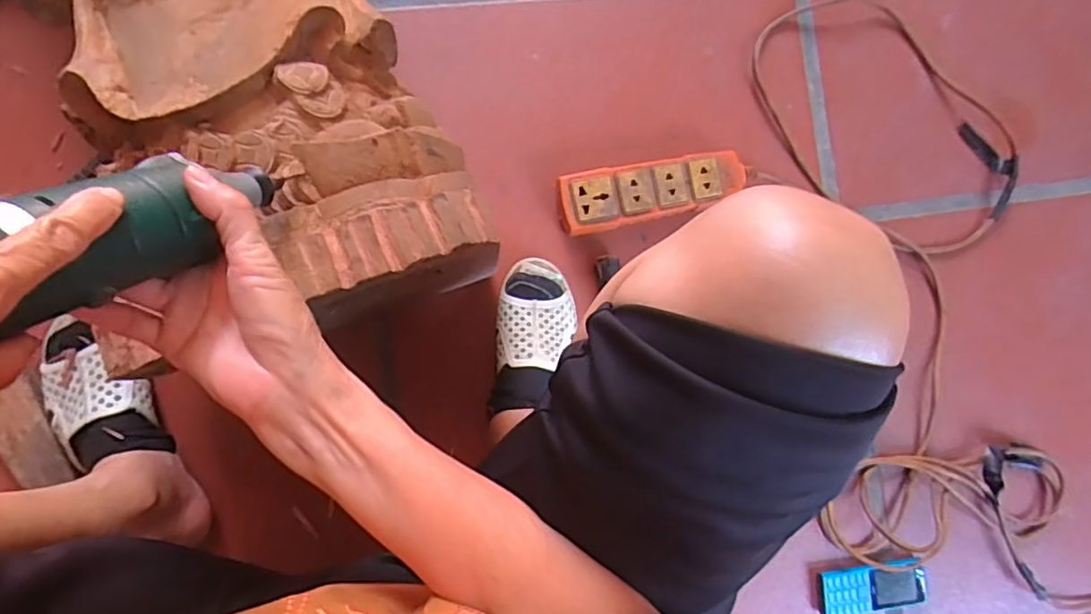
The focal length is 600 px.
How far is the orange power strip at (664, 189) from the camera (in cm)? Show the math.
Edges: (560, 207), (747, 176)
Real span ≈ 20.1 cm
Span in the image = √((747 − 560)² + (207 − 176)²) = 190 px
Depth = focal length × real span / span in the image = 600 × 20.1 / 190 = 63.5 cm
